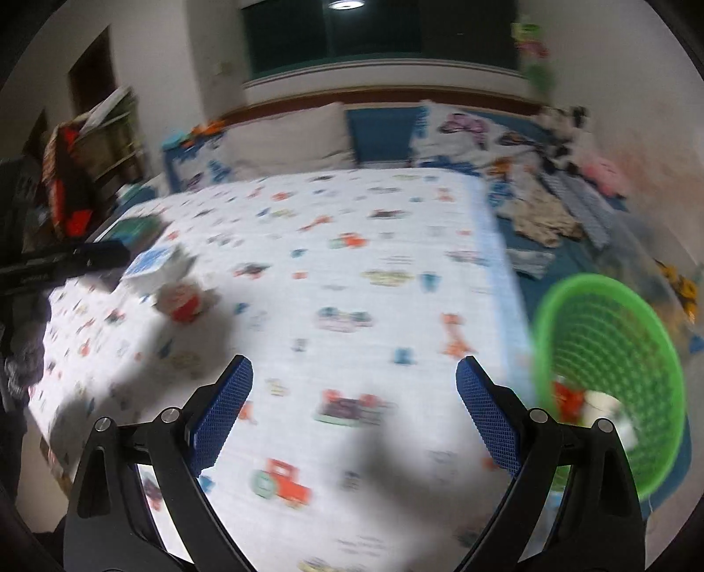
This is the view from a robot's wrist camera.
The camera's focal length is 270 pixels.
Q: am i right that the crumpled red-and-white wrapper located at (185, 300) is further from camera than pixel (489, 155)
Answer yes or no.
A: No
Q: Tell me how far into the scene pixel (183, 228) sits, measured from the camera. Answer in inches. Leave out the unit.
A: 18.2
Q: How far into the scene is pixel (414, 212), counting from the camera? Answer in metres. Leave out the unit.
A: 0.392
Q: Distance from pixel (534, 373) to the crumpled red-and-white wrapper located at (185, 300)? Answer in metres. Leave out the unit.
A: 0.351
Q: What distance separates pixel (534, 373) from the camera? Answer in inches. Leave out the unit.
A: 7.2
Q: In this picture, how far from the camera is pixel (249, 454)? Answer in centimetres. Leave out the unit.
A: 16.9
